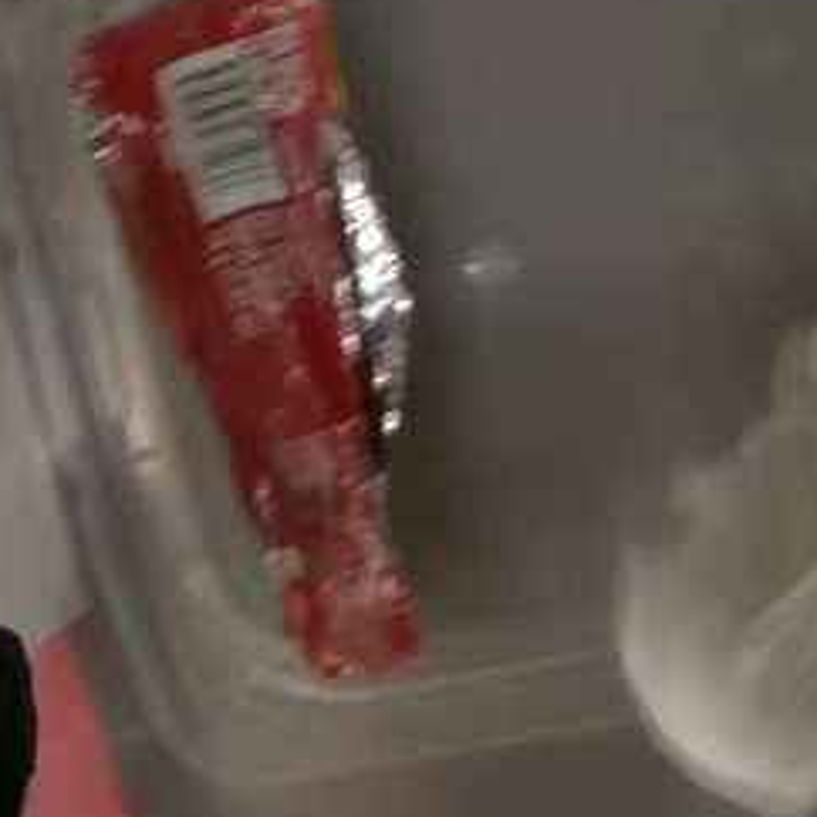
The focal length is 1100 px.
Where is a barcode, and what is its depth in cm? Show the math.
Location: (211, 82)
Opposite edges: (178, 145), (265, 117)
Size in pixels = sqrt((265 - 178)**2 + (145 - 117)**2) = 91 px
Physical size ~ 1.8 cm
Distance = focal length * physical size / size in pixels = 1100 * 1.8 / 91 = 21.8 cm
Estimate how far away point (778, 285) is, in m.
0.207
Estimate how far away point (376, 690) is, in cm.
22.2
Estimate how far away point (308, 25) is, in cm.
20.8
